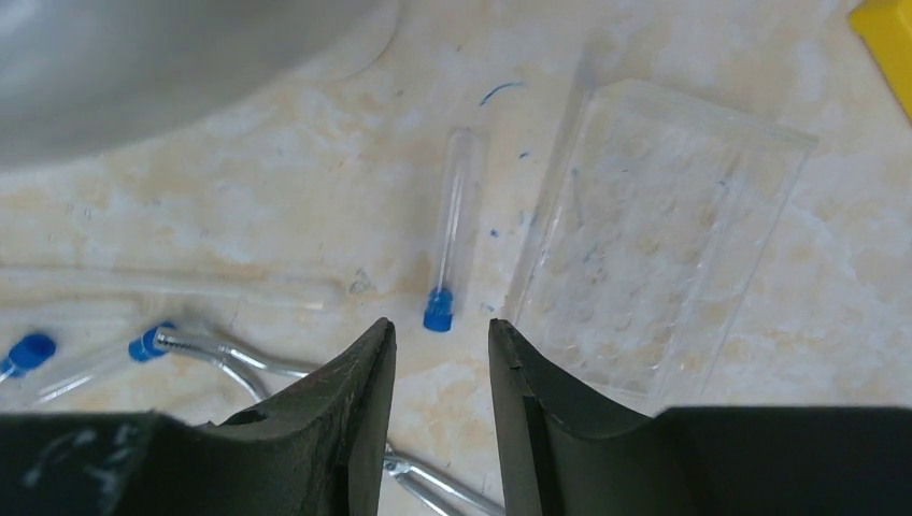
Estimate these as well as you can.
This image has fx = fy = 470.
closest to end effector among the blue cap seen at x=438, y=312 and the blue lid seen at x=143, y=352	blue cap
